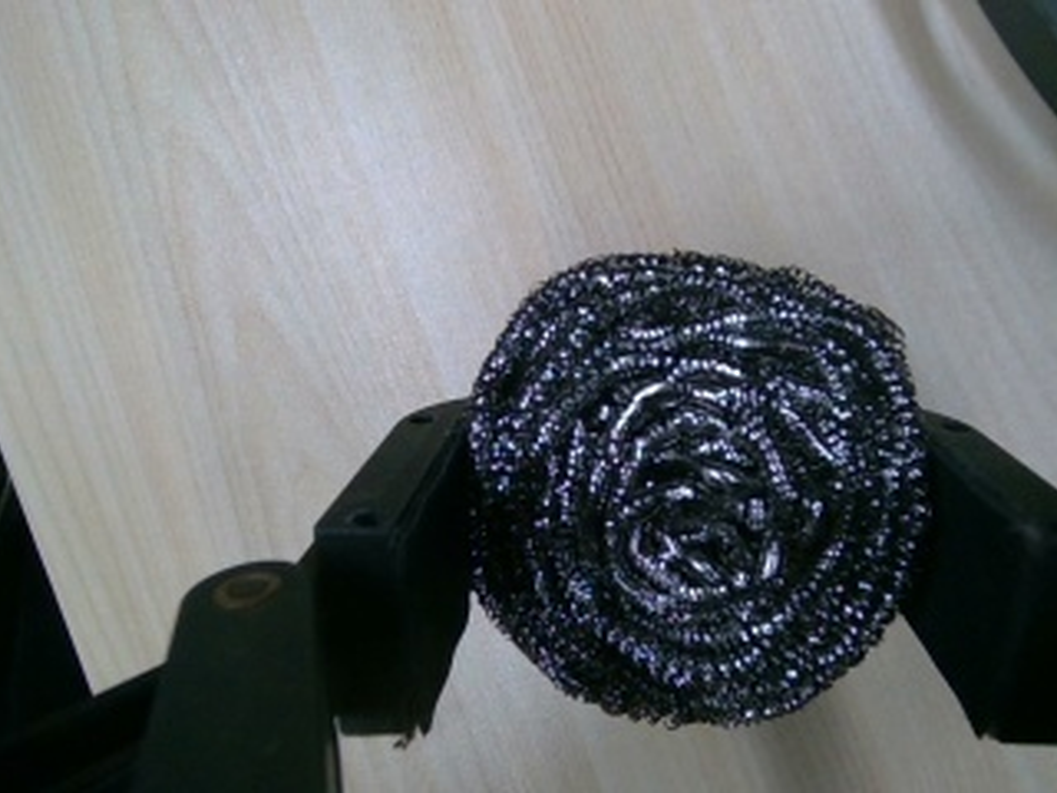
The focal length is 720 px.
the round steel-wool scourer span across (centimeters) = 4.3
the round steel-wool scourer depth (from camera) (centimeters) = 6.5
